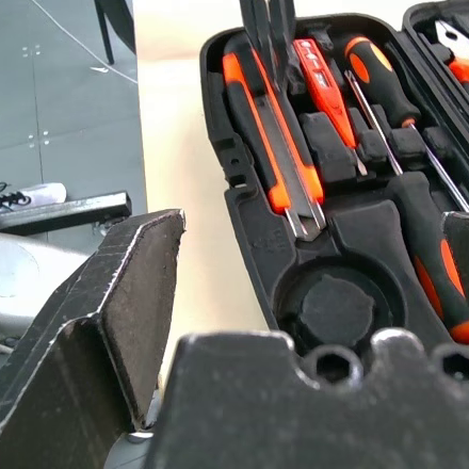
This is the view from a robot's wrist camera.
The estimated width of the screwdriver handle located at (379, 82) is two centimetres.
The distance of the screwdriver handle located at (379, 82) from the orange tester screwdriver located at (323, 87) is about four centimetres.
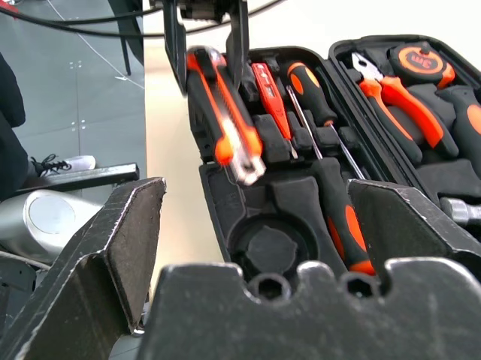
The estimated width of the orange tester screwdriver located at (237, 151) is three centimetres.
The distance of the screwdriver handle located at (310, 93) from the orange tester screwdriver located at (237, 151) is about eleven centimetres.
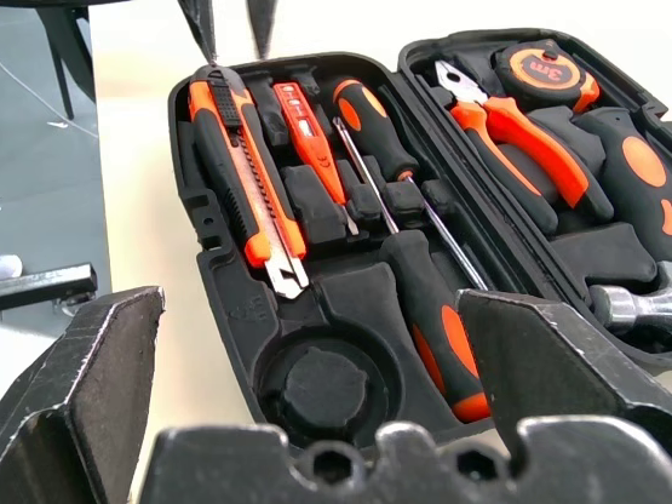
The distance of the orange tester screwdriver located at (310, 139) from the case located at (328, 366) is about fourteen centimetres.
